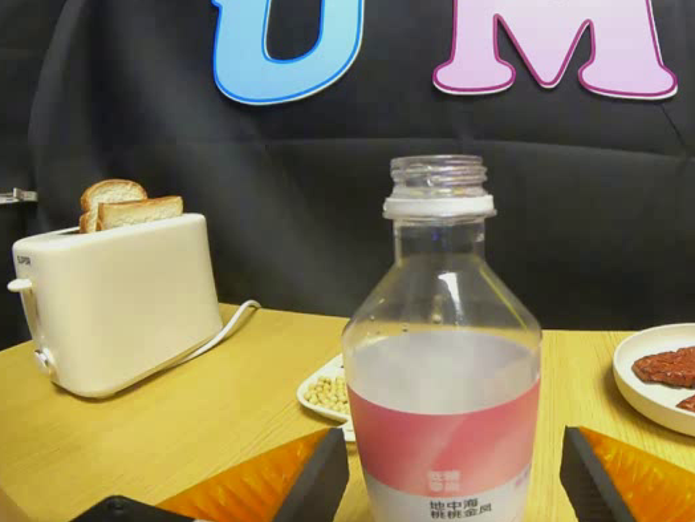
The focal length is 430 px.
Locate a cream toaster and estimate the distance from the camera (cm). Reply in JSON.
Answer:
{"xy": [118, 300], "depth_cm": 36.8}

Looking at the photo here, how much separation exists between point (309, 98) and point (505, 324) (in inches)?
24.30

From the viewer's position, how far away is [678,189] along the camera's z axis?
1.467 ft

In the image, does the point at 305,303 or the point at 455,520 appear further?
the point at 305,303

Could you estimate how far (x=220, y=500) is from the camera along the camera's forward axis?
0.327 feet

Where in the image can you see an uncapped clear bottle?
(442,387)

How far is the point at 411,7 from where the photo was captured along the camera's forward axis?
1.777ft

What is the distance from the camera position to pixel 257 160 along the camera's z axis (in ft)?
2.256

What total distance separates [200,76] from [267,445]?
0.719 meters

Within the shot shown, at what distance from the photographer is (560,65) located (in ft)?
1.570

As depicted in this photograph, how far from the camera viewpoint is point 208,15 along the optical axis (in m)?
0.687

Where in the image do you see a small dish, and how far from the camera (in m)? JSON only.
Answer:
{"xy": [326, 389], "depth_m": 0.333}

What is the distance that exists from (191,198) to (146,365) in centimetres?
44.6

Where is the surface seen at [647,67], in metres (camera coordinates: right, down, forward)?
(0.384, -0.310, 0.429)

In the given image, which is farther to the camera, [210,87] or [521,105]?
[210,87]

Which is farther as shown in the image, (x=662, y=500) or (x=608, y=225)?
(x=608, y=225)

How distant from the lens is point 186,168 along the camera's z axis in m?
0.754

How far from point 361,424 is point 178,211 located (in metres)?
0.421

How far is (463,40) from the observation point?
523mm

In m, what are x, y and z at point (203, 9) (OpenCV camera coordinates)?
(-0.326, -0.546, 0.691)
